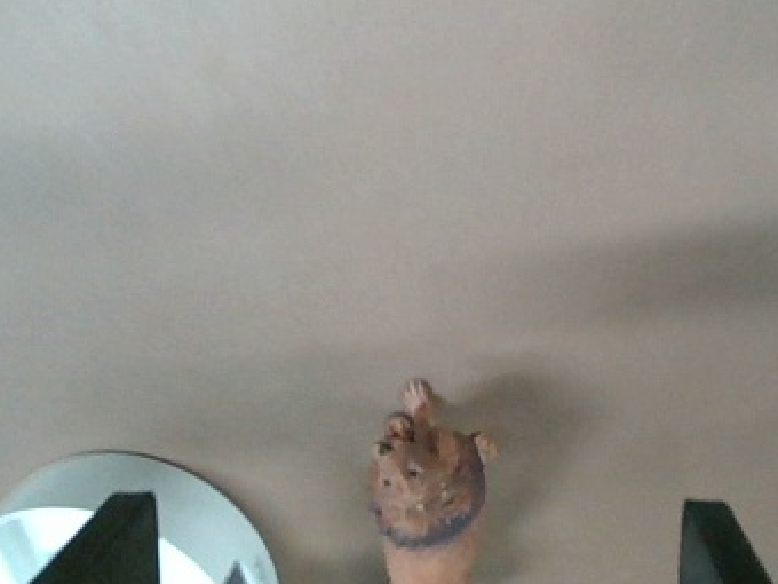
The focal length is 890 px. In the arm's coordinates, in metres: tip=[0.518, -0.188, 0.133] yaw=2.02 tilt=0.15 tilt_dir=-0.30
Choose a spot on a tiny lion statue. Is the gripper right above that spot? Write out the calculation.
Tiny lion statue: at (426, 468)
Where the gripper would land: (489, 315)
Offset right in the picture ≈ -0.012 m
Offset up in the picture ≈ -0.023 m
Picture right, in the arm's axes = (cos(yaw), sin(yaw)) = (cos(2.02), sin(2.02)) = (-0.434, 0.901)
Picture up, in the arm's axes = (-sin(yaw), cos(yaw)) = (-0.901, -0.434)
Move = offset right × picture right + offset up × picture up = -0.012 × (-0.434, 0.901) + (-0.023) × (-0.901, -0.434) = (0.026, -0.001) m
Goal = tip + move = (0.518, -0.188) + (0.026, -0.001) = (0.544, -0.189) m
Length of the move = √(0.026² + (-0.001)²) = 0.026 m
Lined up (within 0.02 m)? 0.026 ≥ 0.02, so no
